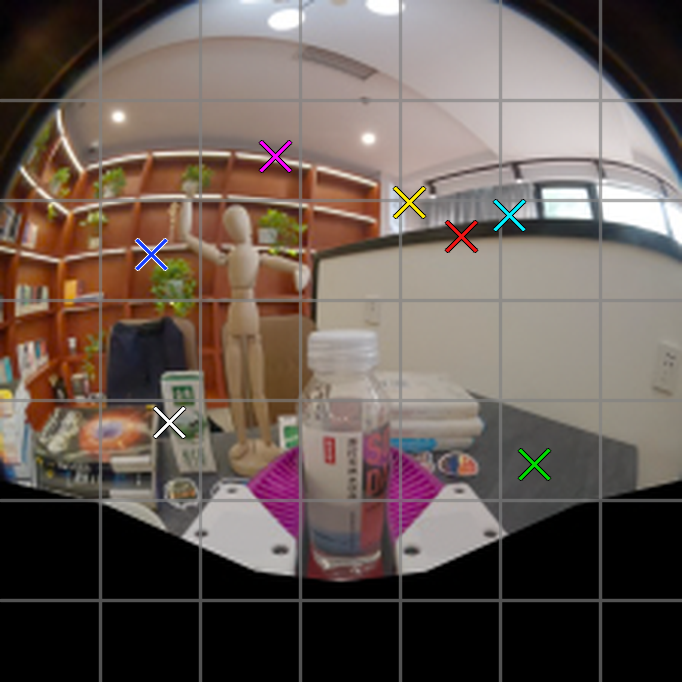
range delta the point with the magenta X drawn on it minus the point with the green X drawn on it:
160cm
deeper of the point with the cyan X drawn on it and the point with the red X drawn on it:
The point with the cyan X drawn on it
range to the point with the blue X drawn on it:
172cm
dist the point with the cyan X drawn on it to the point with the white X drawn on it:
266cm
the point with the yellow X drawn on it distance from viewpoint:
263cm
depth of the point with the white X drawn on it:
25cm
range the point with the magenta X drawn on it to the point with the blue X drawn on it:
137cm
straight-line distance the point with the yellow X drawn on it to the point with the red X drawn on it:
244cm
